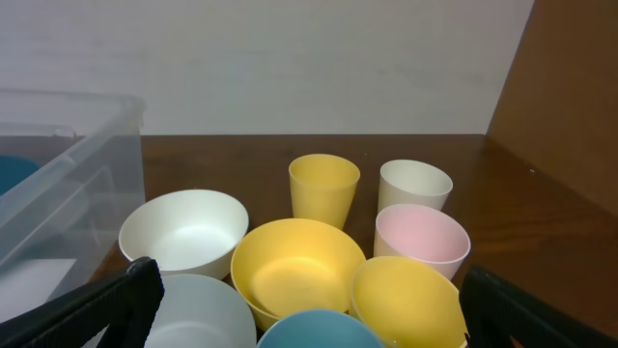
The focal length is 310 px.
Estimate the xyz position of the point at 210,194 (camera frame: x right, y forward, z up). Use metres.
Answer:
(-0.107, 0.353, -0.025)

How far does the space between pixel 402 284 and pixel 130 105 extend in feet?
1.054

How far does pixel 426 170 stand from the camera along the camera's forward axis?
0.366 meters

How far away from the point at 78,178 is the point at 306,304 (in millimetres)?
224

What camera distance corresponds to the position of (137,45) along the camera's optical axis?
20.20 inches

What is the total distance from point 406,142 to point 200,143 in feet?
1.324

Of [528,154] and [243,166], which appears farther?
[528,154]

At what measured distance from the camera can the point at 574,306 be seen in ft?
1.018

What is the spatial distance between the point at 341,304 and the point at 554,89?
0.551 metres

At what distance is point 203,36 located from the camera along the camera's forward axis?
52.2cm

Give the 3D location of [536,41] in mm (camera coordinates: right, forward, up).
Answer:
(434, 584, 248)

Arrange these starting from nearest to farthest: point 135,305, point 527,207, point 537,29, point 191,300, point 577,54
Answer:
point 135,305, point 191,300, point 527,207, point 577,54, point 537,29

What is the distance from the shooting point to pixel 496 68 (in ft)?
2.094

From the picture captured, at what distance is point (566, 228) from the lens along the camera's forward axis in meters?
0.423

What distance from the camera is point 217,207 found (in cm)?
35.4

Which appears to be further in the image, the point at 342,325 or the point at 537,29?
the point at 537,29

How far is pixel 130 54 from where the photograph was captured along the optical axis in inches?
20.35

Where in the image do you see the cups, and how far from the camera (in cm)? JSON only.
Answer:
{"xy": [323, 188], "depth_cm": 31.1}
